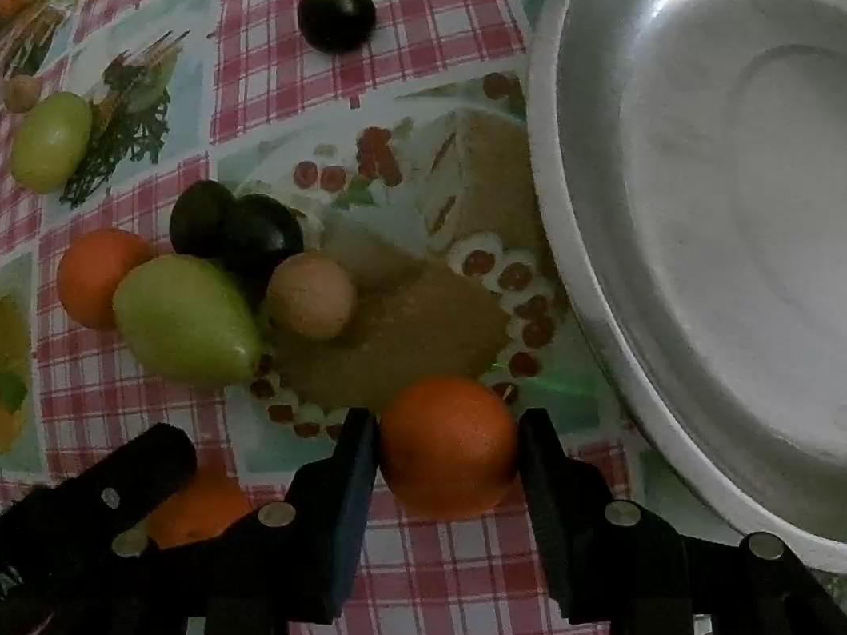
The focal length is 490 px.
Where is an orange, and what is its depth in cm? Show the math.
Position in the image: (446, 453)
Opposite edges: (380, 448), (517, 448)
Size in pixels = 517 - 380 = 137 px
Real size ≈ 3.2 cm
Distance = focal length · real size / size in pixels = 490 · 3.2 / 137 = 11.4 cm
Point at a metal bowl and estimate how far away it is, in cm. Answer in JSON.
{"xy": [802, 200], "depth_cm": 12.4}
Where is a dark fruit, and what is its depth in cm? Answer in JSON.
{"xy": [335, 12], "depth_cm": 14.4}
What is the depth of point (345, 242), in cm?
15.2
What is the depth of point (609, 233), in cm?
12.0
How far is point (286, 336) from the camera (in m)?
0.15
